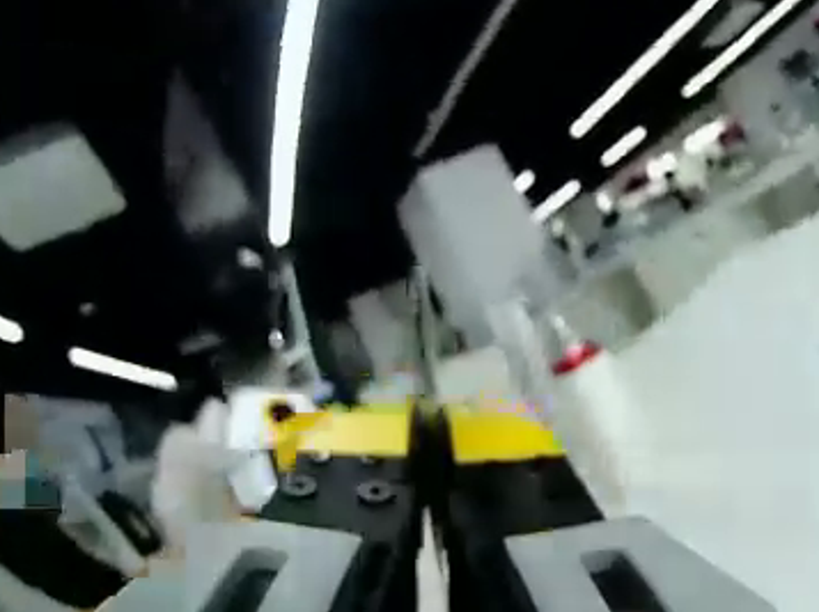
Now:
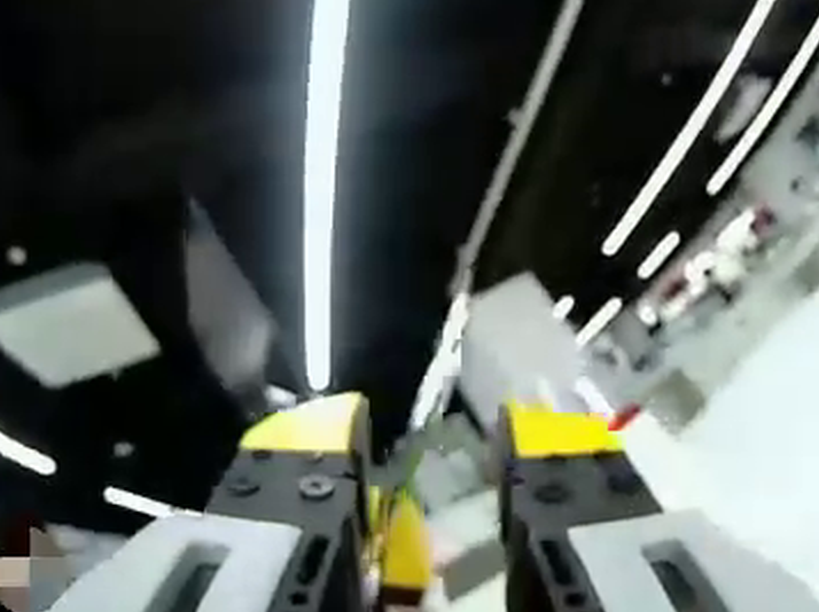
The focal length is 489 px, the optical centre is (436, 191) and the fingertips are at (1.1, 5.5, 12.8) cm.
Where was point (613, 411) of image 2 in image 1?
[568, 344]
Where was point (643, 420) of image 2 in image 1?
[598, 363]
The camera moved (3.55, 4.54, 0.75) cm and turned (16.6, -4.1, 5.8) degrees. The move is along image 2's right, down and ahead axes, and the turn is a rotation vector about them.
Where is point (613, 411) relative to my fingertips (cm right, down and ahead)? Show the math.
Match in image 1: (568, 344)
Lens distortion: too large to triangulate
Depth ≈ 27.8 cm
Right of the camera ≈ 11.4 cm
Down from the camera ≈ 14.2 cm
Offset = (right, down, depth) - fingertips = (11.4, 14.2, 27.8) - (1.1, 5.5, 12.8) = (10.3, 8.7, 15.0) cm
Would closing now pinch that exact spot? no
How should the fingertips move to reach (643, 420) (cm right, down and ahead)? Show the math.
Match in image 1: (598, 363)
Lens distortion: too large to triangulate
Depth ≈ 27.0 cm
Right of the camera ≈ 13.3 cm
Down from the camera ≈ 14.8 cm
Offset = (right, down, depth) - fingertips = (13.3, 14.8, 27.0) - (1.1, 5.5, 12.8) = (12.2, 9.3, 14.2) cm
Would closing now pinch that exact spot? no
